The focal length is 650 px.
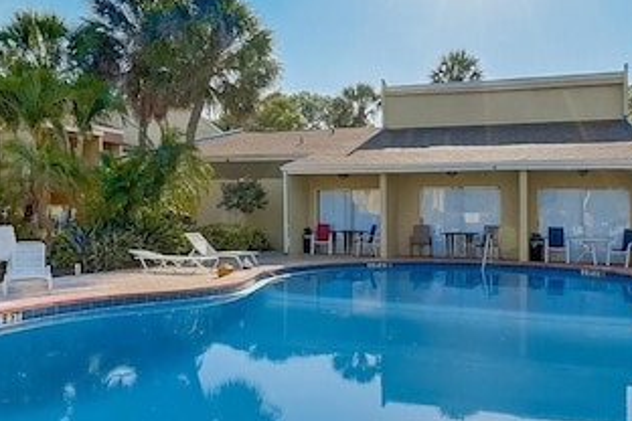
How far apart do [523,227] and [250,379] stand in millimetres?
12232

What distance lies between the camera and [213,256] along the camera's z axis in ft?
58.0

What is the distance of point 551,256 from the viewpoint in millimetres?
19356

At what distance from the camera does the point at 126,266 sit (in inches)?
707

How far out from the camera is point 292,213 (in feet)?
73.3

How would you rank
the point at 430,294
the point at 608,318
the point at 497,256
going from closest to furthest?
the point at 608,318, the point at 430,294, the point at 497,256

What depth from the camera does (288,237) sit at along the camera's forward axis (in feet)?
72.7

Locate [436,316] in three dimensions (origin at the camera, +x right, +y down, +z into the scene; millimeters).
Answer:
(2294, 2010, 12163)

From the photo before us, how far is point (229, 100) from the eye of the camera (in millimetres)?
23204

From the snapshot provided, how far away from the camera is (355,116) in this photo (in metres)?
48.2

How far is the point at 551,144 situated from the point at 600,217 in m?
2.64

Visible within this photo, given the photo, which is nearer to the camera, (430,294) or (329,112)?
(430,294)

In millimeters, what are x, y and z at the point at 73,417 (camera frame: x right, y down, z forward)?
(-2440, 2117, 6845)

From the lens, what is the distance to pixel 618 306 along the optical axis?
12.8 meters

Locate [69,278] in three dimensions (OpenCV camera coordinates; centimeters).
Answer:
(-568, 159, 1574)

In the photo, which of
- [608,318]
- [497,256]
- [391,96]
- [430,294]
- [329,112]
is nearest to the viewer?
[608,318]

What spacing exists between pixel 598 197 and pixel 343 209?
329 inches

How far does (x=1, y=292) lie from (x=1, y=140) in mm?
4685

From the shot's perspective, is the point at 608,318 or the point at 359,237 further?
the point at 359,237

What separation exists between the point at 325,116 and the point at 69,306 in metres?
43.8

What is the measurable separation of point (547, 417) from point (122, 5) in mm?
20024

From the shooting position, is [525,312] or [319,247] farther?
[319,247]

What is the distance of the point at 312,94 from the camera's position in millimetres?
56636
